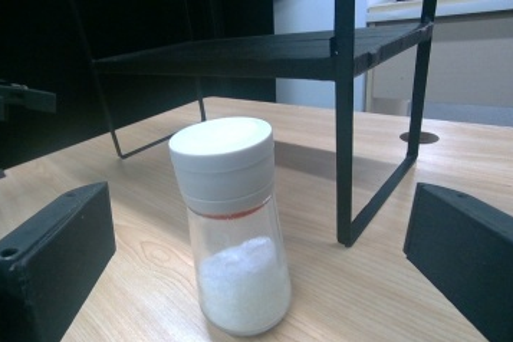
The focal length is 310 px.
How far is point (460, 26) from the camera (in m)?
1.196
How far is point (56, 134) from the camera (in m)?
1.278
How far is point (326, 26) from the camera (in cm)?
151.2
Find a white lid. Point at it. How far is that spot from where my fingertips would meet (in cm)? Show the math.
Where the fingertips would meet: pixel (255, 196), depth ~ 11.2 cm
White lid: pixel (224, 170), depth ~ 14.6 cm
Ahead = object depth - fingertip depth = 14.6 - 11.2 = 3.4 cm
Right of the fingertips ~ -1.1 cm
Down from the fingertips ~ -1.0 cm
Straight-line distance = sqrt(ahead**2 + right**2 + down**2) = sqrt(3.4**2 + (-1.1)**2 + (-1.0)**2) = 3.7 cm
